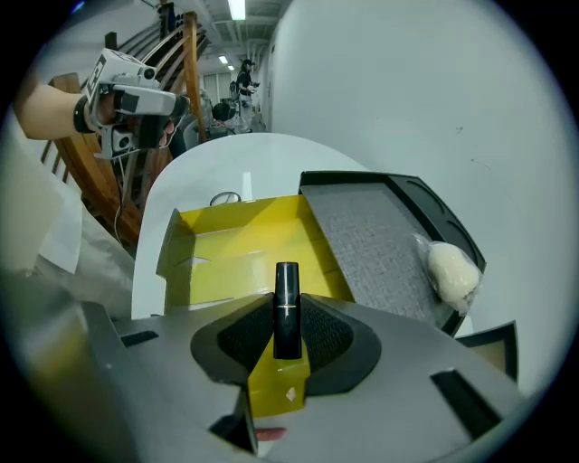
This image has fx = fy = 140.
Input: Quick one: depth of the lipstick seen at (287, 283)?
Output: The depth is 122 millimetres.
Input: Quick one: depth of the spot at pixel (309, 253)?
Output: The depth is 169 millimetres.
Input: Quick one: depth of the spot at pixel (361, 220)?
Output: The depth is 134 millimetres.
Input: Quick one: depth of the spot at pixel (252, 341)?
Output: The depth is 72 millimetres.
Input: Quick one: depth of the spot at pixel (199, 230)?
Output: The depth is 168 millimetres.
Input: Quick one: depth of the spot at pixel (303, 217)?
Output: The depth is 200 millimetres.
